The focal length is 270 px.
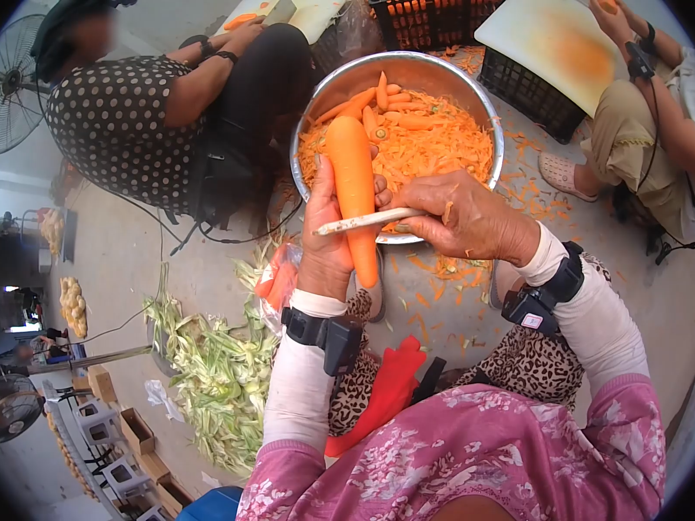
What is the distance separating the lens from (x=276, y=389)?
0.942 ft

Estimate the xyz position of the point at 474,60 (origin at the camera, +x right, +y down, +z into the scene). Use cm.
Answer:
(43.8, -67.8, 64.1)

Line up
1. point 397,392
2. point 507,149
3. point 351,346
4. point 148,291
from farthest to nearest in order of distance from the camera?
point 148,291 > point 507,149 > point 397,392 > point 351,346

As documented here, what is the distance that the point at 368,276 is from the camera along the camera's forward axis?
0.277 metres

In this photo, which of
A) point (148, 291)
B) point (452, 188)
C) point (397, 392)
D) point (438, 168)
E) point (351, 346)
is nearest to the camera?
point (452, 188)

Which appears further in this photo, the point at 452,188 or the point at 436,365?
the point at 436,365

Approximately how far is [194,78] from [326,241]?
0.447 meters

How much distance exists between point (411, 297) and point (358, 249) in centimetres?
49.2

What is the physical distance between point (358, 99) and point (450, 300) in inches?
24.79

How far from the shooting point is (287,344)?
0.292m

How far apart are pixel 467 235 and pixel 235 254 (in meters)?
0.832

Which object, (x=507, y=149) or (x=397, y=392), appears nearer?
(x=397, y=392)

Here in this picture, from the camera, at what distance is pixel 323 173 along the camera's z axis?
25.6 cm

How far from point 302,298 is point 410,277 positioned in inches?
19.39

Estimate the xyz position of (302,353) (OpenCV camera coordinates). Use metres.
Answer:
(-0.050, 0.104, 0.283)

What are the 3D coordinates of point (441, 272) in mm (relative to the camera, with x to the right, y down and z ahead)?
(254, 32, 692)

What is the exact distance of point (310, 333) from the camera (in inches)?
11.11

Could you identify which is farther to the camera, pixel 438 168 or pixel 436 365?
pixel 436 365

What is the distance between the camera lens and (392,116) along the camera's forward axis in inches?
27.21

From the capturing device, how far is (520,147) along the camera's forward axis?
0.621 meters

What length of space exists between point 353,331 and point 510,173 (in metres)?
0.671

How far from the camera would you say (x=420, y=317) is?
0.713 metres

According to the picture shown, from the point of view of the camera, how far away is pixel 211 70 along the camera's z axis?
1.297ft
